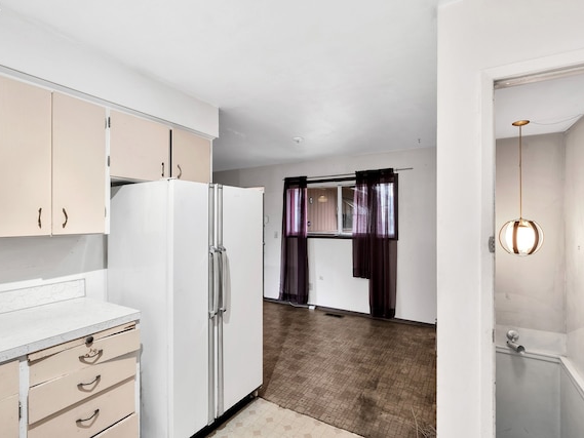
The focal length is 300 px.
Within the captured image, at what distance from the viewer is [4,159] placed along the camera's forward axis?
1.44 metres

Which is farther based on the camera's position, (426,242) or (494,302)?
(426,242)

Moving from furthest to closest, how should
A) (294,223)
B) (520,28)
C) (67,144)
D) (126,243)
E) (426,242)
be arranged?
(294,223) > (426,242) > (126,243) > (67,144) > (520,28)

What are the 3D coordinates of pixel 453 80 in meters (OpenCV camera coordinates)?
(0.70, -0.61, 1.35)

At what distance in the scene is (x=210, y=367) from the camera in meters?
2.04

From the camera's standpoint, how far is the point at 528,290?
1673 millimetres

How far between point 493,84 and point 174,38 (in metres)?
1.58

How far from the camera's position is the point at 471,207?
1.30 meters

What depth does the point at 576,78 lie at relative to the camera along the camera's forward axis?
1273 millimetres

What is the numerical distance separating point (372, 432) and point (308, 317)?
255cm

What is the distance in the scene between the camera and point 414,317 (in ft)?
14.4

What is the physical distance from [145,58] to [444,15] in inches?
65.3

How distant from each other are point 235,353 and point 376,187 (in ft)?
10.6

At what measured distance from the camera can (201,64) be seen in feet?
6.26

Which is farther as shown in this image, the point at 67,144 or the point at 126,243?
the point at 126,243

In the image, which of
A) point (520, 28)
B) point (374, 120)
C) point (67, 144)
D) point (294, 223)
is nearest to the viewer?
point (520, 28)

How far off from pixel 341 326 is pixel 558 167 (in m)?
3.29

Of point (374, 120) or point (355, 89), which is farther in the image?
point (374, 120)

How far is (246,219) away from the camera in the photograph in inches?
92.2

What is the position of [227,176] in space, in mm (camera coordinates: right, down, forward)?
(-1327, -858, 6123)

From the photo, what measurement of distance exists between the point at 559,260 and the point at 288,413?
2.04 m

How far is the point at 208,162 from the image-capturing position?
2.61m

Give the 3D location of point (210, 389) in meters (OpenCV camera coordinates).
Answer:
(-0.55, 1.16, 2.04)
